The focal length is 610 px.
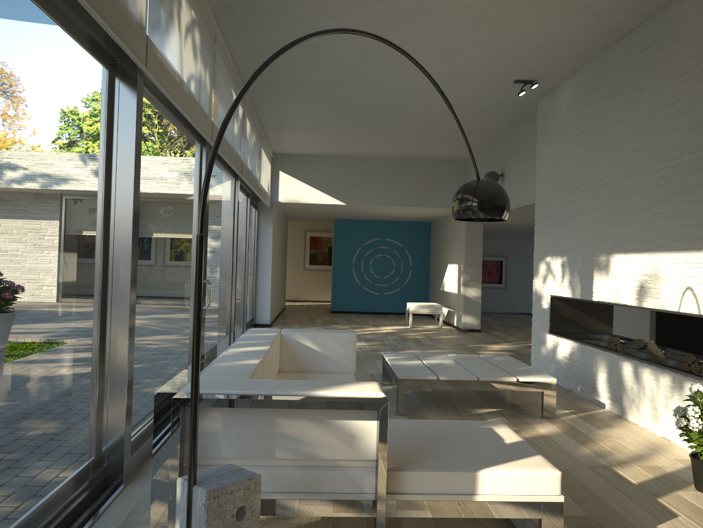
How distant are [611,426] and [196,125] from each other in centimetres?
372

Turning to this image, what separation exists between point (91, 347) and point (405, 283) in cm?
1165

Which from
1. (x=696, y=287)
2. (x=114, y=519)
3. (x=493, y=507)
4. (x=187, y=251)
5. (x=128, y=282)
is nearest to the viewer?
(x=493, y=507)

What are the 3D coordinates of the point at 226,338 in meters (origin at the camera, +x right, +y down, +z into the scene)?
(-0.79, 0.52, 3.86)

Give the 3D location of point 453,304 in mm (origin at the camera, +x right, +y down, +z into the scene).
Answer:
(1955, 934, 11676)

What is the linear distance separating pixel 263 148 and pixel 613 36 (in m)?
5.56

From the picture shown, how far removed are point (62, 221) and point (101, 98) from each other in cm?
73

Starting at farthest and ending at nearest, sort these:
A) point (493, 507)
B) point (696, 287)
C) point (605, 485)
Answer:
point (696, 287)
point (605, 485)
point (493, 507)

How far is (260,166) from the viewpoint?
887 centimetres

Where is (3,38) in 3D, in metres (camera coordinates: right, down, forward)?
(-1.16, -0.72, 2.03)

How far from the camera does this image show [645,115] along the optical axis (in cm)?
457

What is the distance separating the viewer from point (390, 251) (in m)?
14.3

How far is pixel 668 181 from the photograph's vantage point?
4.25 metres

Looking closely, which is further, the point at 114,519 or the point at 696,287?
the point at 696,287

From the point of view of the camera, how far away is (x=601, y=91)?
5330 millimetres

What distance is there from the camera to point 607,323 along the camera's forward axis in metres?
6.40

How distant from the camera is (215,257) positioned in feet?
18.8

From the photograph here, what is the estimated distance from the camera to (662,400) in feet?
13.9

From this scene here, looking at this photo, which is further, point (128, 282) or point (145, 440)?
point (145, 440)

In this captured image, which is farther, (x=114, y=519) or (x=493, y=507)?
(x=114, y=519)

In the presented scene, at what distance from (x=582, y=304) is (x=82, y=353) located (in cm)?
514

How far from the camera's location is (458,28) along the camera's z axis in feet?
16.0

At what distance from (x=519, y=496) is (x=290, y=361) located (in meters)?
2.22
